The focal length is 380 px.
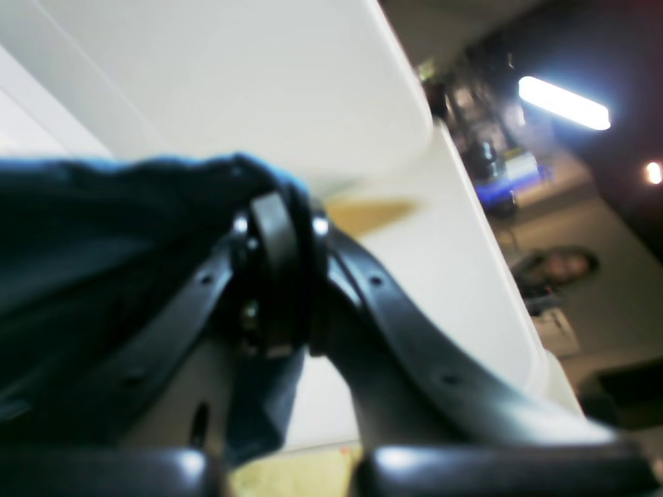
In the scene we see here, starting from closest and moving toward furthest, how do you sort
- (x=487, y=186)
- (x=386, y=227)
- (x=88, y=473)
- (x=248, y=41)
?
1. (x=88, y=473)
2. (x=248, y=41)
3. (x=386, y=227)
4. (x=487, y=186)

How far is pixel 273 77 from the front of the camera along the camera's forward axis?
507 mm

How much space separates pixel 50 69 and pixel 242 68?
11.38 inches

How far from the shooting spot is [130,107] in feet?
1.802

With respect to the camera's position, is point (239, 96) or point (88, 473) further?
point (239, 96)

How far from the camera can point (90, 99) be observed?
54.1 centimetres

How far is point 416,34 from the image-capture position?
2.127 metres

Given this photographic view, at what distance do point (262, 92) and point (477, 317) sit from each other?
16.11 inches

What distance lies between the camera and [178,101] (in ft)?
1.765

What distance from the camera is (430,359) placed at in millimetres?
63

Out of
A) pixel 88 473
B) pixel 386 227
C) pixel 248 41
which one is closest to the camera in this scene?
pixel 88 473

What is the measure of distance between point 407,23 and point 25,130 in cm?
208.9

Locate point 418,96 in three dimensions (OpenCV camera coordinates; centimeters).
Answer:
(11.4, -20.4, 52.1)

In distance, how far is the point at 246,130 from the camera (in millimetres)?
565

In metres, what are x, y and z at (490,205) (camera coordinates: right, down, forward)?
(0.553, -0.152, 1.393)

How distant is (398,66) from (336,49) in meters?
0.081

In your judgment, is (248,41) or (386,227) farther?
(386,227)

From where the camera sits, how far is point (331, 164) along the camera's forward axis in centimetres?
59.5

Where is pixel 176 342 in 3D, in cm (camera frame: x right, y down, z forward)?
(-2.8, 1.7, 6.5)

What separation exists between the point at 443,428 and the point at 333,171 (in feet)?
1.869

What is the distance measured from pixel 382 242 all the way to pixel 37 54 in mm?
591

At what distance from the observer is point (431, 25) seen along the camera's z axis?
210.4 centimetres
